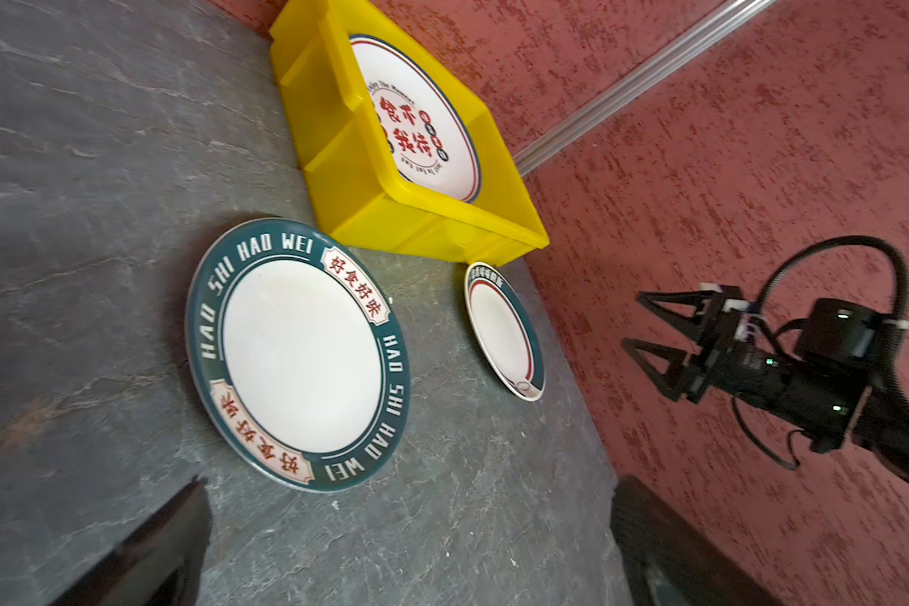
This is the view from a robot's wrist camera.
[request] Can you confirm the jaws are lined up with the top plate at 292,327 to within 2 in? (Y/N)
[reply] N.
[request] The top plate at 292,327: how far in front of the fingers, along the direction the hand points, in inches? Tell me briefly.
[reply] About 7.1 in, forward only.
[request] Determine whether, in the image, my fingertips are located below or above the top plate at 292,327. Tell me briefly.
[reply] In the image, the fingertips are below the top plate at 292,327.
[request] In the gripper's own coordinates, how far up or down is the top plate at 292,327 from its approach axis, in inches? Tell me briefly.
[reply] You'd move 3.1 in down.
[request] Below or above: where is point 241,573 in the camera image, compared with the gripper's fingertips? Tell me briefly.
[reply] Point 241,573 appears below the gripper's fingertips in the camera image.
